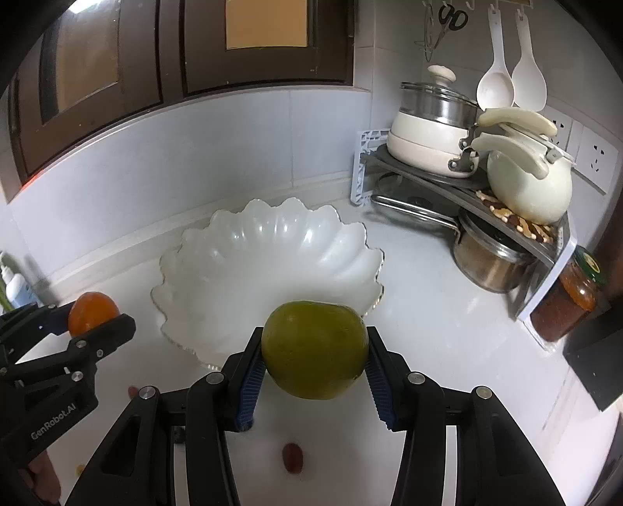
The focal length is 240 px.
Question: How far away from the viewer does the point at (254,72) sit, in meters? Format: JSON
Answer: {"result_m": 0.325}

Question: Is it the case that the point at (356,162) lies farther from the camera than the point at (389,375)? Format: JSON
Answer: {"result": true}

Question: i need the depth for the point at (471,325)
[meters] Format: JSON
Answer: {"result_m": 0.280}

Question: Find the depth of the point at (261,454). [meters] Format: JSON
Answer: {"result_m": 0.175}

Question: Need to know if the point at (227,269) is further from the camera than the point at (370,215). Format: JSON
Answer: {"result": false}

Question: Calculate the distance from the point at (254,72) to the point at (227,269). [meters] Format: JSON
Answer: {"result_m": 0.365}

